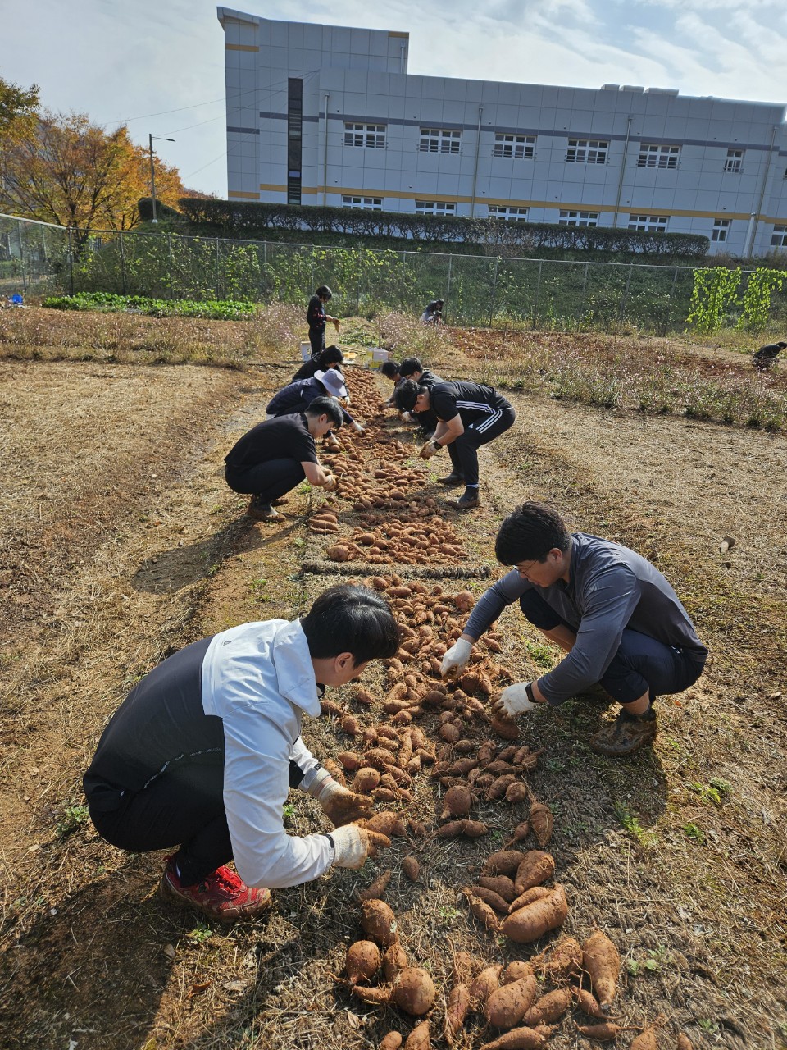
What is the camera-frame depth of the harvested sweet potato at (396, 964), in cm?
174.7
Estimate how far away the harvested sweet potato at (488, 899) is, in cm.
193.7
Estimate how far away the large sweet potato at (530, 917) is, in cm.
181.9
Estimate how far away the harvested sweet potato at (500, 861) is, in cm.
203.9
